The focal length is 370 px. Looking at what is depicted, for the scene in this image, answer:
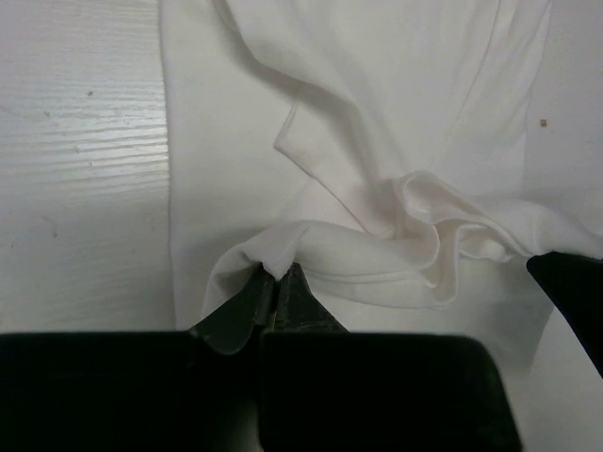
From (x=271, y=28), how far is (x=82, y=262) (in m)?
0.143

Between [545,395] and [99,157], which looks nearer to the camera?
[99,157]

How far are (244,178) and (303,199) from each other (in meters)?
0.035

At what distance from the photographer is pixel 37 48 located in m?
0.160

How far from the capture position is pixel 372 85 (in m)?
0.209

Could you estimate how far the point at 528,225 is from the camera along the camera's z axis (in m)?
0.175

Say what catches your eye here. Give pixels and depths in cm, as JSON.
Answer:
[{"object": "white cloth", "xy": [378, 188], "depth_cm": 20.8}]

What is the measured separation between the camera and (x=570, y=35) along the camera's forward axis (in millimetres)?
256

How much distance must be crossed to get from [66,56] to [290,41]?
10.2 centimetres

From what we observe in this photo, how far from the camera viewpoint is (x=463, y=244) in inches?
7.13

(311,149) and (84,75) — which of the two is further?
(311,149)

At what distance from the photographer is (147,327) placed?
18.8 cm

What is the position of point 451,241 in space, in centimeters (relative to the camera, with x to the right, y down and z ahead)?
(7.3, 0.6, 17.2)

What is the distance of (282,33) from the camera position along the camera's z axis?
17.5 centimetres

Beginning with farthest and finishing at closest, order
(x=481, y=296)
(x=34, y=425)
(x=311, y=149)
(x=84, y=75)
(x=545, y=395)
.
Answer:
(x=545, y=395)
(x=481, y=296)
(x=311, y=149)
(x=84, y=75)
(x=34, y=425)

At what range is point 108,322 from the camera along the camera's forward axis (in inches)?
7.14

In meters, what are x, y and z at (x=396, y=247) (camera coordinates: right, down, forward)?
(0.045, 0.008, 0.164)

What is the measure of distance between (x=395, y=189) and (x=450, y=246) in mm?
42
